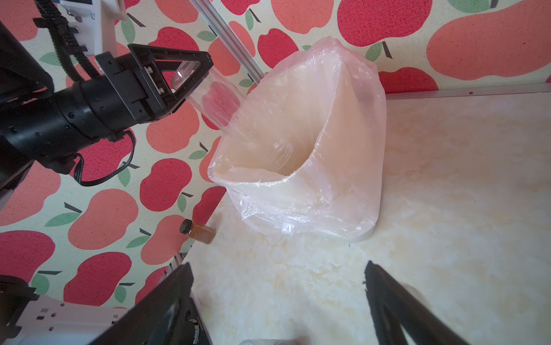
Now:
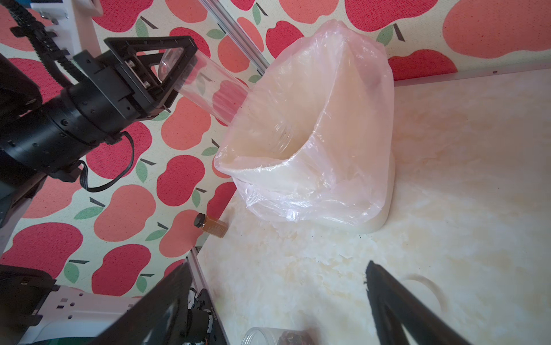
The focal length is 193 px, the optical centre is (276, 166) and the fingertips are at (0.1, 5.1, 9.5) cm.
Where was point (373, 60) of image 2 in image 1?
[368, 81]
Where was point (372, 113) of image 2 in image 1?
[366, 131]
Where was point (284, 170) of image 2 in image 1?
[283, 186]
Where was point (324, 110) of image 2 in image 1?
[323, 129]
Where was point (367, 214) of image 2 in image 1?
[361, 228]
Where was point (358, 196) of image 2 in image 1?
[353, 212]
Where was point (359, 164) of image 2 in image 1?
[354, 180]
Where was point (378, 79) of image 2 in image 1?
[371, 98]
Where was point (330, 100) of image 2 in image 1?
[329, 120]
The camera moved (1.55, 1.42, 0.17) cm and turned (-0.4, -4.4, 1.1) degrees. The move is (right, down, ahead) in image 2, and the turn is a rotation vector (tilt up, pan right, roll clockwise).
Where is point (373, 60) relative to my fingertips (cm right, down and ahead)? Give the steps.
Match in image 1: (368, 81)
Lens distortion: small, but non-square pixels can throw off triangulation
Depth ~ 23.7 cm
Right of the camera ~ 11.9 cm
Down from the camera ~ -12.1 cm
Offset = (right, down, depth) - fingertips = (11.9, -12.1, 23.7) - (0.1, 5.1, 9.5) = (11.8, -17.2, 14.2) cm
Would closing now pinch that exact spot? no
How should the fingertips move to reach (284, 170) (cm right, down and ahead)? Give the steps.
Match in image 1: (283, 186)
Lens distortion: small
Without the rotation = (283, 186) rotated by (0.4, 4.4, -1.1) degrees = (298, 184)
Parallax in x = 298 - 284 = 14 px
Pixels from centre = 298 - 276 = 22 px
Depth = (focal length * move right - pixels from centre * move ahead) / parallax = (193 * 1.55 - 22 * 0.17) / 14 = (299.15 - 3.74) / 14 = 295.41 / 14 = 21.1 cm
Right of the camera = (x - centre x) * depth / focal length = (284 - 276) * 21.1 / 193 = 0.9 cm
Down from the camera = (y - centre y) * depth / focal length = (170 - 166) * 21.1 / 193 = 0.4 cm
Offset = (right, down, depth) - fingertips = (0.9, 0.4, 21.1) - (0.1, 5.1, 9.5) = (0.8, -4.7, 11.6) cm
Would closing now pinch that exact spot? no
